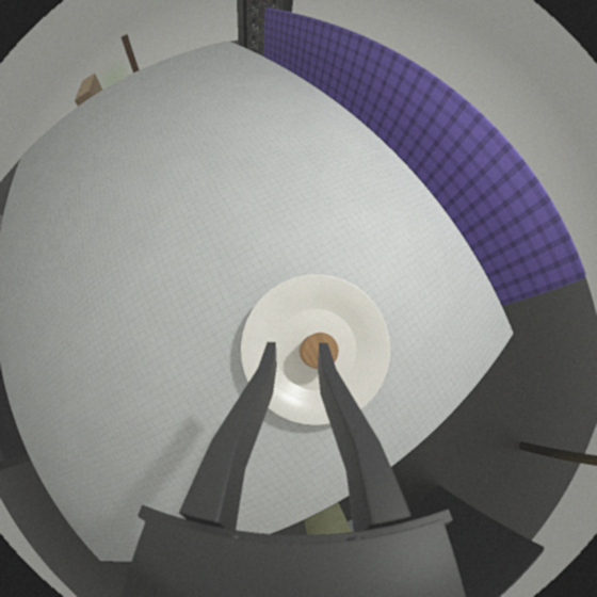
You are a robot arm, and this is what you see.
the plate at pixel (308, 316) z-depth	286 mm
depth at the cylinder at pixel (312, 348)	246 mm
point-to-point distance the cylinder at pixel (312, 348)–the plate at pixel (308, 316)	51 mm
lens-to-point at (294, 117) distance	379 mm
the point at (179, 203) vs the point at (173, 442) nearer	The point at (173, 442)
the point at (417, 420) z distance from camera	270 mm
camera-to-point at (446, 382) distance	285 mm
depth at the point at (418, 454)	1050 mm
